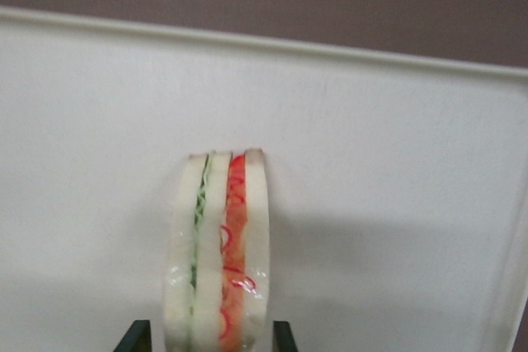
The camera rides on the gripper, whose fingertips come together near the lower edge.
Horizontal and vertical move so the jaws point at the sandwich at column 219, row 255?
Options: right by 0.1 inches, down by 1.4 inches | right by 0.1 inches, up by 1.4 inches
right by 0.1 inches, up by 1.4 inches
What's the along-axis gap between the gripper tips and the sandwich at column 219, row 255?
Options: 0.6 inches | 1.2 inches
0.6 inches
